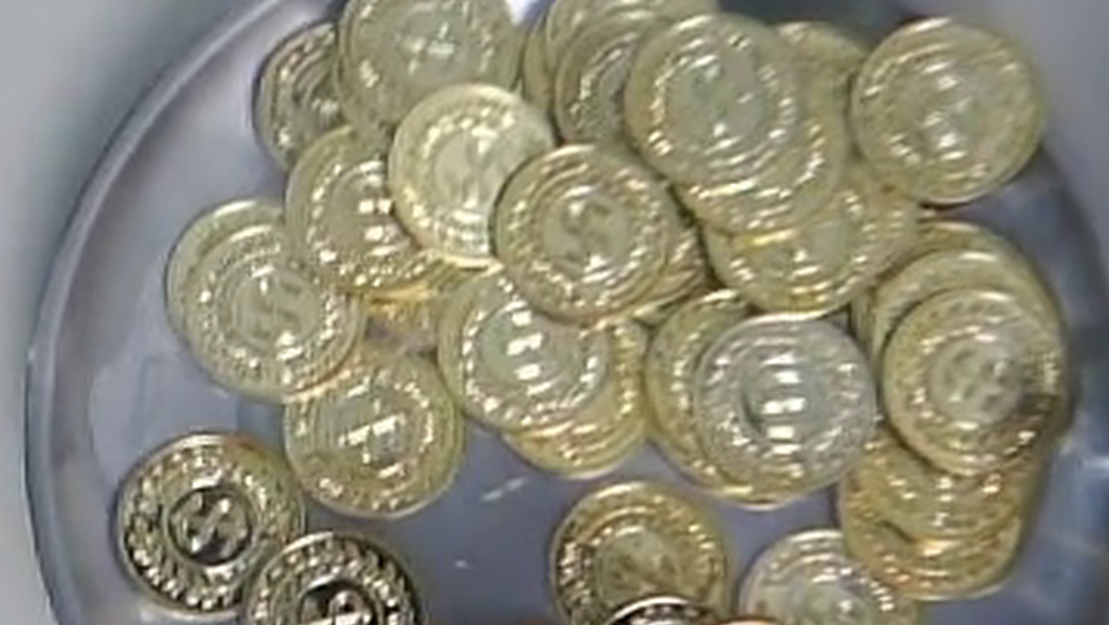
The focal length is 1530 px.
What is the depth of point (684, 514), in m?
0.284
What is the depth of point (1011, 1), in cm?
29.9
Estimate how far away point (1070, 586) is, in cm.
27.4
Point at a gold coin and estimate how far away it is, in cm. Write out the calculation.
Location: (203, 508)
Edges: (145, 589), (259, 445)
Apparent size = √((259 - 145)² + (589 - 445)²) = 184 px
Real size ≈ 3.3 cm
Distance from the camera = focal length · real size / apparent size = 1530 · 3.3 / 184 = 27.4 cm
